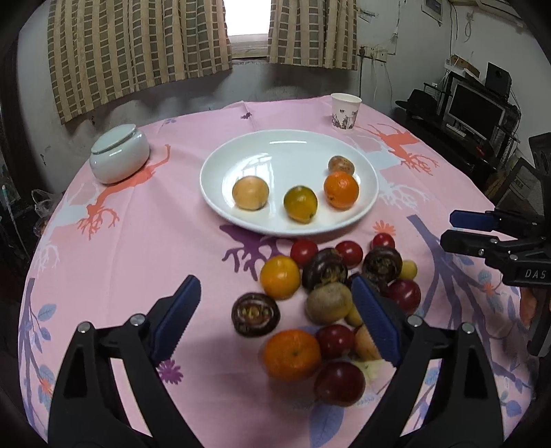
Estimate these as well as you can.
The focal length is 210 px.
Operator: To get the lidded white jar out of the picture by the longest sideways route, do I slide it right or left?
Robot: right
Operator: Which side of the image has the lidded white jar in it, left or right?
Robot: left
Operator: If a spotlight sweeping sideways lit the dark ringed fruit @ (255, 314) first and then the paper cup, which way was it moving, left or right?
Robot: right
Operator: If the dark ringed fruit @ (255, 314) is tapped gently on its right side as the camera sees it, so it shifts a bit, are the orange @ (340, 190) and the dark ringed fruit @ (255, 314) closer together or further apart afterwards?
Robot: further apart
